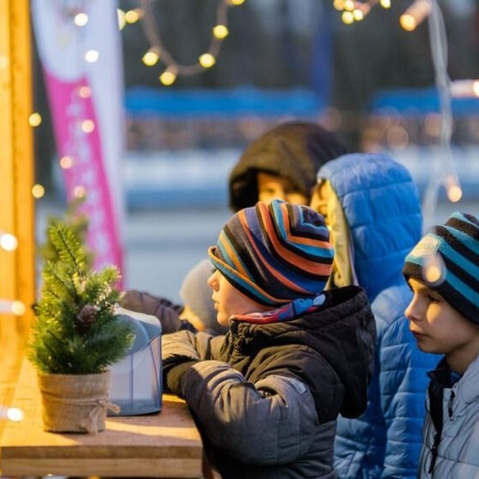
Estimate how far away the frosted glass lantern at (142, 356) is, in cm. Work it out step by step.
Edges: (135, 311), (135, 416)
Actual span ≈ 23.9 cm
Span in the image = 416 − 311 = 105 px
Focal length ≈ 1160 px
Depth = focal length × actual span ÷ span in the image = 1160 × 23.9 ÷ 105 = 264.0 cm
